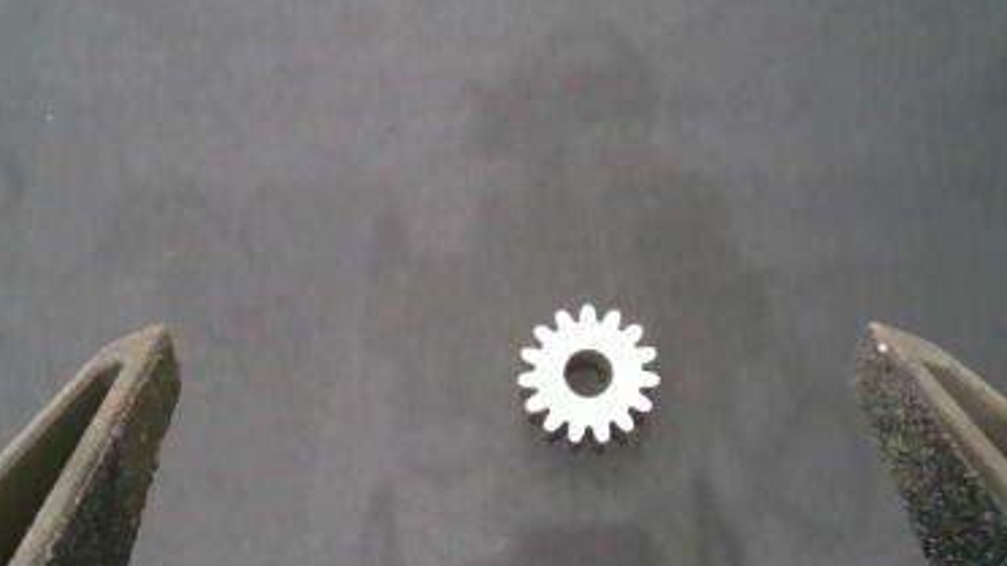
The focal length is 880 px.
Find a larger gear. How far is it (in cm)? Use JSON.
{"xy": [588, 342], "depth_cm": 27.2}
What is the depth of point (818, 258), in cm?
29.1
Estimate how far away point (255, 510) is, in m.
0.299
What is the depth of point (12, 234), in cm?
32.4
